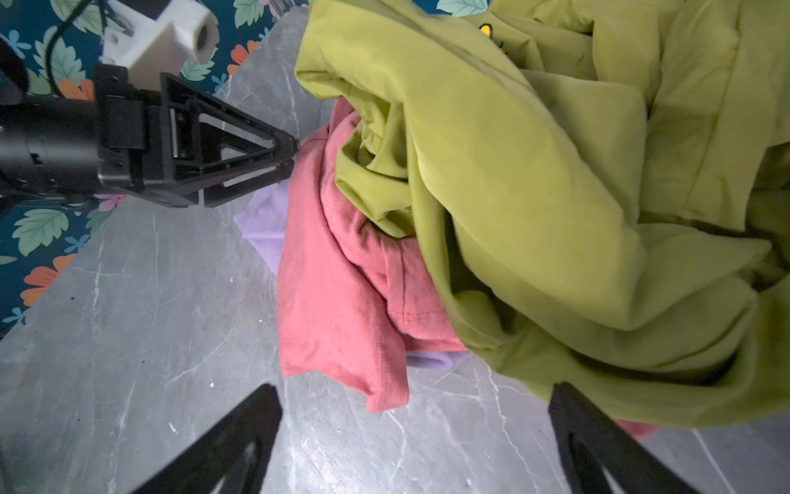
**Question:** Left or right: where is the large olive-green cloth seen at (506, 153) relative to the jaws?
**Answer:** The large olive-green cloth? right.

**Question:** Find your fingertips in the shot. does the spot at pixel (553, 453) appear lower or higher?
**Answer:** In the shot, the spot at pixel (553, 453) appears lower than the fingertips.

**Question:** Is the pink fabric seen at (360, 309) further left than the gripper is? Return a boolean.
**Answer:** True

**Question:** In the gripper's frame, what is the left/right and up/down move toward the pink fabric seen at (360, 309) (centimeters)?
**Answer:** Go 3.1 centimetres to the left and 3.2 centimetres down.

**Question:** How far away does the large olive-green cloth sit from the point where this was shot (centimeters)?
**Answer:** Somewhere near 9.9 centimetres.

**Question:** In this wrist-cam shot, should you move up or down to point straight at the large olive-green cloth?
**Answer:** Move up in the image.

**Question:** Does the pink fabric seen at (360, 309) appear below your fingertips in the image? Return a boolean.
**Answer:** False.

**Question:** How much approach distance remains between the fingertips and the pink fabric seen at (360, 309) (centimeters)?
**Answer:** Around 8.0 centimetres to go.

